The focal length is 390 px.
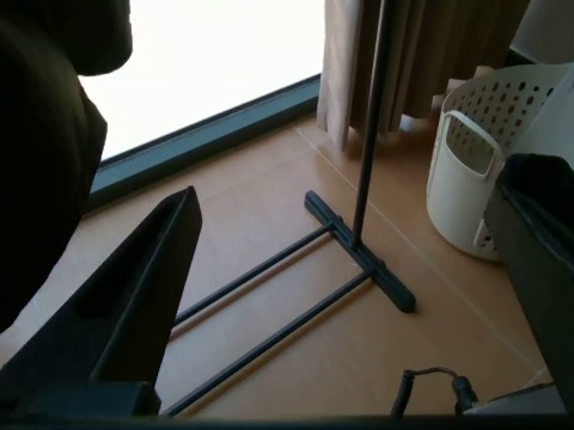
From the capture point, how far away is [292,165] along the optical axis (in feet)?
3.928

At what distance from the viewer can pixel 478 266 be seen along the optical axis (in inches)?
37.27

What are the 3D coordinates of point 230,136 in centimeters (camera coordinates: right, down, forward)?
(-17.1, -23.6, 119.9)

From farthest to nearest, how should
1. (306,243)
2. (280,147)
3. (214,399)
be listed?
(280,147), (306,243), (214,399)

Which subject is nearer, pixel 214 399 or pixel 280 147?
pixel 214 399

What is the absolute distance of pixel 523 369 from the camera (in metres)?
0.790

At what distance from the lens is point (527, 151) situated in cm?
102.0

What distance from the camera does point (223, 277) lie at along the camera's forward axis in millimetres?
978

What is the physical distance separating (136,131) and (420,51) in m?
0.833

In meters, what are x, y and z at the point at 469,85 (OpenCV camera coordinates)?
(0.431, -0.308, 0.899)

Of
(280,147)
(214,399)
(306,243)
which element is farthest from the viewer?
(280,147)

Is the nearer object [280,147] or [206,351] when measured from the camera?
[206,351]

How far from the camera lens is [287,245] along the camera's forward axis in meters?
1.025

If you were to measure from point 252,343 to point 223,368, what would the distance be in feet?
0.260

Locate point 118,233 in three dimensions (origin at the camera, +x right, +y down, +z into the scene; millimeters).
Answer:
(-448, 49, 1083)

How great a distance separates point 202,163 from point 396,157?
59.3 cm

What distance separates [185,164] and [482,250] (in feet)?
2.768

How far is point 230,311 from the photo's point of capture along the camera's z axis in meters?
0.919

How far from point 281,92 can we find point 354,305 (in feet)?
2.465

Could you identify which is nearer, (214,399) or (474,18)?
(214,399)

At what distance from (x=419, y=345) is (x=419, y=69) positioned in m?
0.761

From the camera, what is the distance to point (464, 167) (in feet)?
2.498

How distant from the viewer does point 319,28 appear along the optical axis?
1.248 metres
